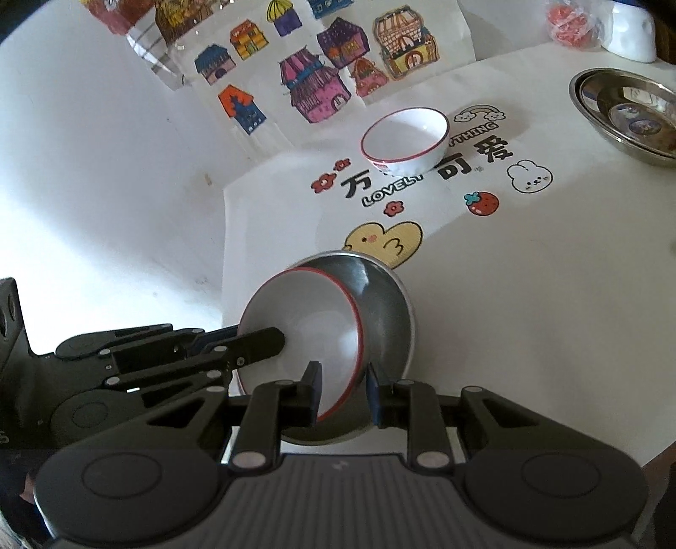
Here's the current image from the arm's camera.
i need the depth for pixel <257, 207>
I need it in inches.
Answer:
15.5 inches.
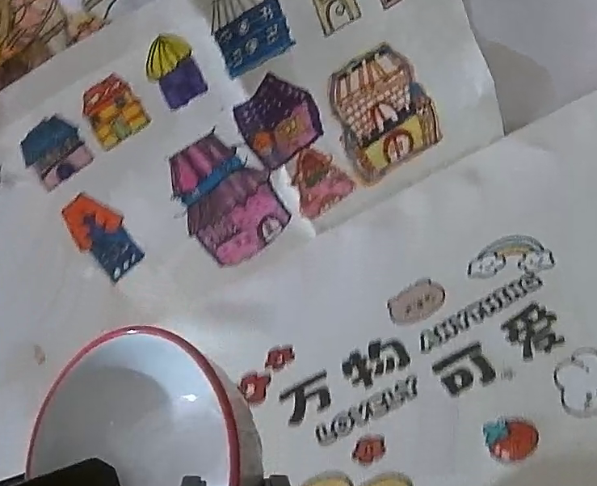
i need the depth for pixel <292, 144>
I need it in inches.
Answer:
18.9 inches.
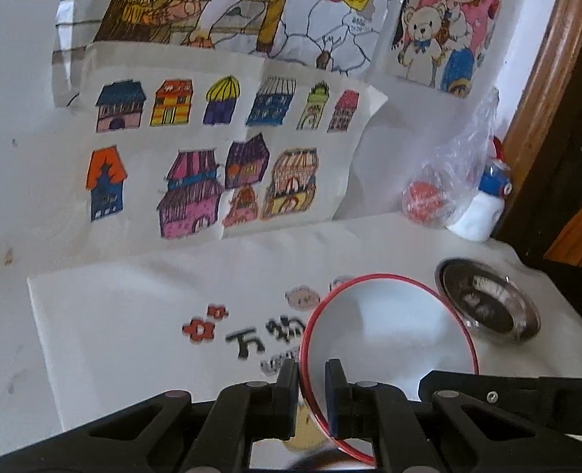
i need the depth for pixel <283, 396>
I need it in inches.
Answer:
4.1 inches.
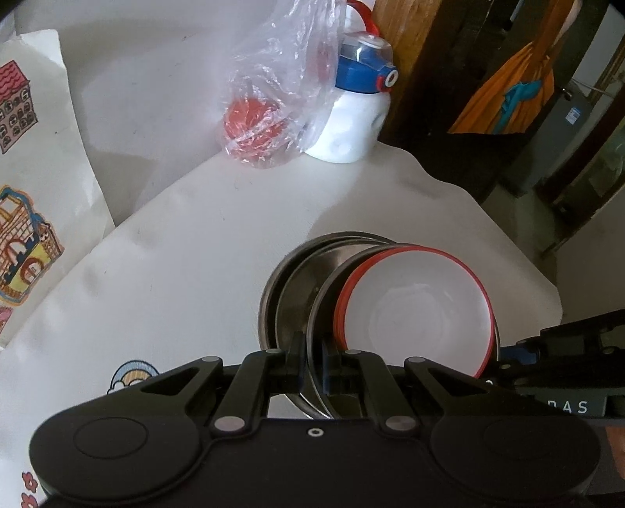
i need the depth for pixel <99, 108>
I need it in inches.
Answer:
6.4 inches.
